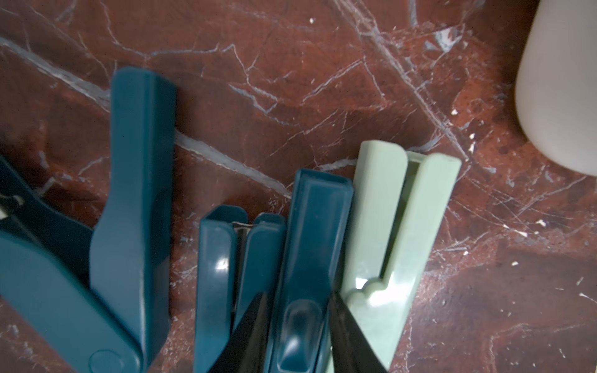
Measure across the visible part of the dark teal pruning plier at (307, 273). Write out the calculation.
Physical size: about 2.2 cm
Opposite edges: (282, 270), (334, 277)
Apparent size = sqrt((334 - 282)^2 + (277 - 270)^2) = 52 px
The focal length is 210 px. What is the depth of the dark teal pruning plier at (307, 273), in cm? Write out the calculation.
Distance = focal length * physical size / apparent size = 210 * 2.2 / 52 = 8.9 cm
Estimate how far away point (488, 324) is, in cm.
12.8
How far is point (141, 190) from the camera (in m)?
0.090
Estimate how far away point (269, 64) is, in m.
0.102
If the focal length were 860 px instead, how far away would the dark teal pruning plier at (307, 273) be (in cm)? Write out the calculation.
Distance = focal length * physical size / apparent size = 860 * 2.2 / 52 = 36.4 cm
